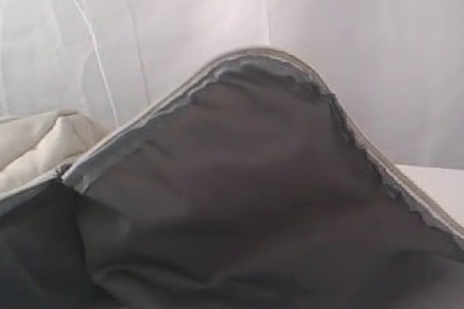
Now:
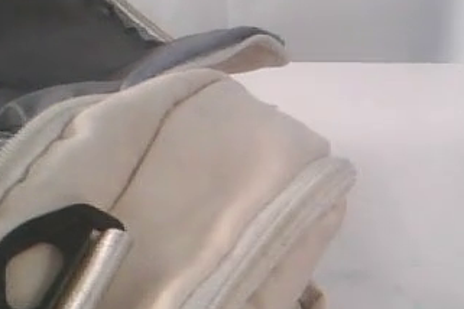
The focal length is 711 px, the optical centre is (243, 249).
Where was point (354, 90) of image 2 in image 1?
out of view
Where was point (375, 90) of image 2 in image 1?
out of view
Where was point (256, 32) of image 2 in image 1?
out of view
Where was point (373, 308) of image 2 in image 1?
out of view
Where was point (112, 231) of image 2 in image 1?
out of view
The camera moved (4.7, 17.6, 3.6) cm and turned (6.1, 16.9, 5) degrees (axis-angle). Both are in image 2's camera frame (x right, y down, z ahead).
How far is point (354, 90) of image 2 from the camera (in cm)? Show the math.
Same point in image 1: out of view, so can't triangulate
Estimated depth ≈ 64.5 cm
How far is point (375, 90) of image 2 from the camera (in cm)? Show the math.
Same point in image 1: out of view, so can't triangulate
Estimated depth ≈ 64.6 cm
